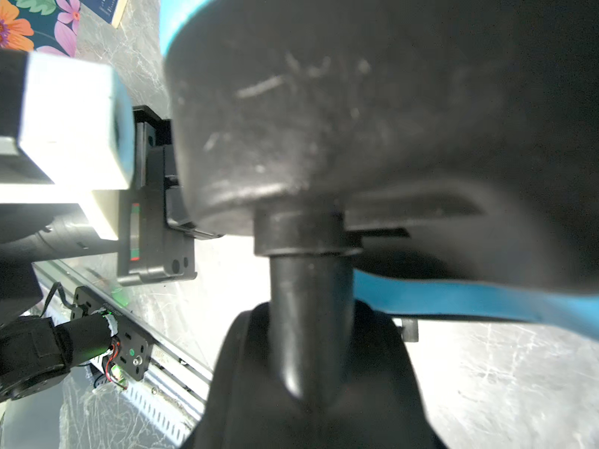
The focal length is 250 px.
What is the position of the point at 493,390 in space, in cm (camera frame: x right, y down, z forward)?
(17.7, 14.2, 22.7)

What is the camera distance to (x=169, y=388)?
15.56 inches

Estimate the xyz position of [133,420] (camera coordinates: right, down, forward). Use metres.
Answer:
(-0.268, 0.295, 0.426)

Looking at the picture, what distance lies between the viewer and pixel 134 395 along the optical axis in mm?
424

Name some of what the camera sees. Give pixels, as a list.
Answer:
- black caster stem (311, 280)

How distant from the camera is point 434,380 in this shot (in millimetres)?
246

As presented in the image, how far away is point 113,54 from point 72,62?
481 mm

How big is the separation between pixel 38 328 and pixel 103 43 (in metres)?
0.430

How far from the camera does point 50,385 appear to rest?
0.357 metres

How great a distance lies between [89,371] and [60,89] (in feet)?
1.756

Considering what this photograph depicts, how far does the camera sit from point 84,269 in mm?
484

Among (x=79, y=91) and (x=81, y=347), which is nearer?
(x=79, y=91)

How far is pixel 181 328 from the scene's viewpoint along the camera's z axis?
1.261 ft

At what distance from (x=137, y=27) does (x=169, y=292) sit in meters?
0.397

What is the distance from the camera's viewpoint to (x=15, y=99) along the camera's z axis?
2.82 inches

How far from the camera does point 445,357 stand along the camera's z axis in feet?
0.793

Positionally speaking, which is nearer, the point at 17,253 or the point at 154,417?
the point at 17,253
